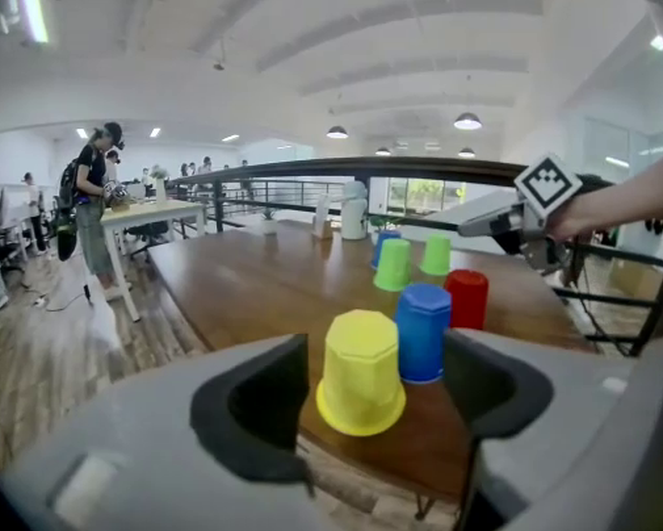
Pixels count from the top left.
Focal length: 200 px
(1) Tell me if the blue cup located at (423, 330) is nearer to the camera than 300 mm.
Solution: Yes.
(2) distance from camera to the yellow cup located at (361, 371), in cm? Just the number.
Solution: 11.6
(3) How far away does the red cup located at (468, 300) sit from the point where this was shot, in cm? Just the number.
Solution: 18.1
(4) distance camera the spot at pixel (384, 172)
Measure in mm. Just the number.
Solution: 662
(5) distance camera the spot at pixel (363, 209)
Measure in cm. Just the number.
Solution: 58.7
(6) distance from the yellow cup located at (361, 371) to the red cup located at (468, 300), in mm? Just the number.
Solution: 145
